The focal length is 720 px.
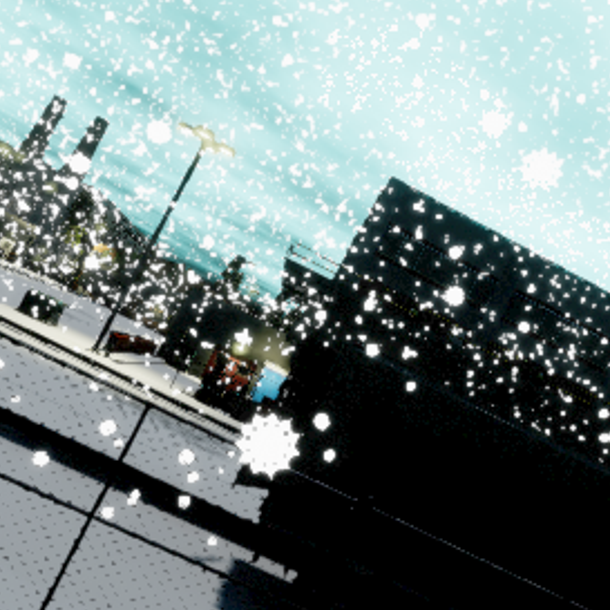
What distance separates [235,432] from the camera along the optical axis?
2713 cm

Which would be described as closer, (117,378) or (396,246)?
(117,378)

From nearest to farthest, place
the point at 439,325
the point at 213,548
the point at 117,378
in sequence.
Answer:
the point at 213,548, the point at 117,378, the point at 439,325

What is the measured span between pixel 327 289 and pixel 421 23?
105 feet

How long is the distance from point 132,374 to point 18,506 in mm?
18992

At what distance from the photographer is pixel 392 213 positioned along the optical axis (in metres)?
39.5

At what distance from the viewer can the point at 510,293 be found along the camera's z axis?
39331 mm

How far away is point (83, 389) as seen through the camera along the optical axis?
21.0 meters

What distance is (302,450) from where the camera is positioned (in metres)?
9.68

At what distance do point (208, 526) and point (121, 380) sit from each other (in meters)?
14.3

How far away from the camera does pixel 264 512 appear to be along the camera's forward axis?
397 inches

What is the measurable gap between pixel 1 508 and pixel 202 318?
37357 mm

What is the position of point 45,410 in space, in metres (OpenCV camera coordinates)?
(-4.94, 2.09, 14.50)

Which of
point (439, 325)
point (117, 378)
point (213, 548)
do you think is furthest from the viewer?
point (439, 325)

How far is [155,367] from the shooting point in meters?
39.1

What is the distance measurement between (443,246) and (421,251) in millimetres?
1285

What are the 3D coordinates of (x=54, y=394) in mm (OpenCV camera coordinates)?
(-5999, 2252, 18243)

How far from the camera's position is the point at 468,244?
39725mm

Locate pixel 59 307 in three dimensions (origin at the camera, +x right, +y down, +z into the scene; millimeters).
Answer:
(-10464, 208, 32585)

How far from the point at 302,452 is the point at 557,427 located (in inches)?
1301

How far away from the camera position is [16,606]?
641cm
